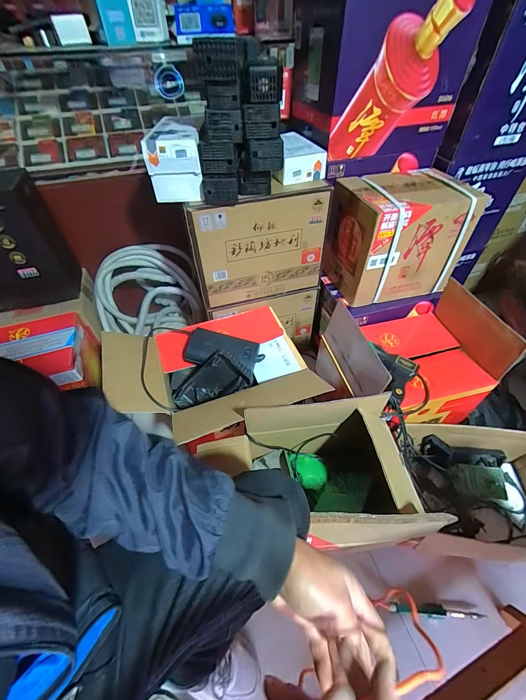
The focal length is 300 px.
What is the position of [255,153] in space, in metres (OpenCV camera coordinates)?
(-0.015, -0.431, 0.650)

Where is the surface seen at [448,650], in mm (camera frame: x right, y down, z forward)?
(385, 626, 619)

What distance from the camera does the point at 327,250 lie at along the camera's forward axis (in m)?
0.957

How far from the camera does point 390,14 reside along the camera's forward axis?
61.4cm

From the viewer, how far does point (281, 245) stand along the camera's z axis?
84.8 centimetres

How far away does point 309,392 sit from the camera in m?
0.682

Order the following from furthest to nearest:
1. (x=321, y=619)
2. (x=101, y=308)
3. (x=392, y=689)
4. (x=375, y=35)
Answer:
(x=101, y=308) → (x=375, y=35) → (x=321, y=619) → (x=392, y=689)

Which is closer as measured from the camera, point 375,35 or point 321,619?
point 321,619

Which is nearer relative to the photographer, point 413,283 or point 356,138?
point 356,138

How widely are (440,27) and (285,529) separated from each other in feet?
3.375

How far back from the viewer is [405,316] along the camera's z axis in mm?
938

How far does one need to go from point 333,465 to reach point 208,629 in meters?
0.489

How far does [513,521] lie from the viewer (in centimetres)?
76.0

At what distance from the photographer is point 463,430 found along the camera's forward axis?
0.789 m

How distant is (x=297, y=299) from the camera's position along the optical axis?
1008 mm

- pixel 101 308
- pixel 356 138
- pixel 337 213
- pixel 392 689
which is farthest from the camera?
pixel 101 308

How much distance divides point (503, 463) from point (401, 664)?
555mm

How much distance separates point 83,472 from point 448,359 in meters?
0.895

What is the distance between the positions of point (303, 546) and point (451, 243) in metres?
0.847

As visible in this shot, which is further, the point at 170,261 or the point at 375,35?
the point at 170,261

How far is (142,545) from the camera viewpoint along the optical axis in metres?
0.286

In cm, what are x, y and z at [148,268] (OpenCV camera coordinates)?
(-44.0, -31.3, 114.5)

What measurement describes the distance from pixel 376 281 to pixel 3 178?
1.071m
